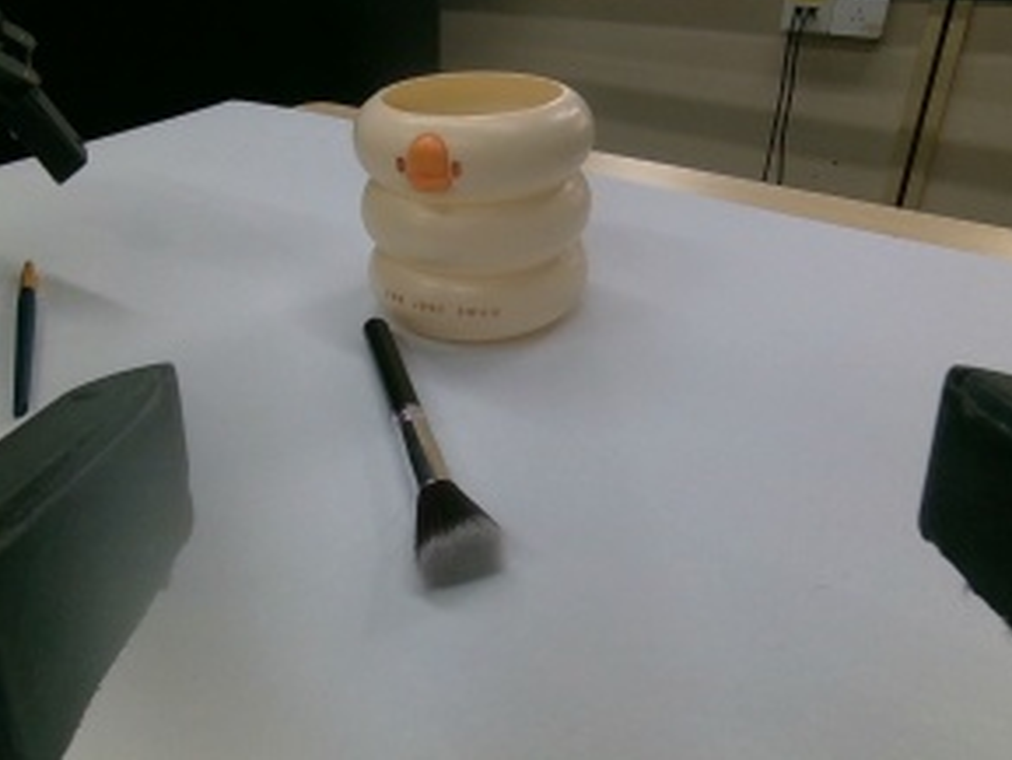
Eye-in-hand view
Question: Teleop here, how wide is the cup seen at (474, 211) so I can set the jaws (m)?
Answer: 0.097 m

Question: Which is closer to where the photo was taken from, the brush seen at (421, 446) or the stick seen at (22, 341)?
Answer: the brush

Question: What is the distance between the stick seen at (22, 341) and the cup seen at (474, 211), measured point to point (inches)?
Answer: 8.5 in

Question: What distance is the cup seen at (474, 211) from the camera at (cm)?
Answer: 30.0 cm

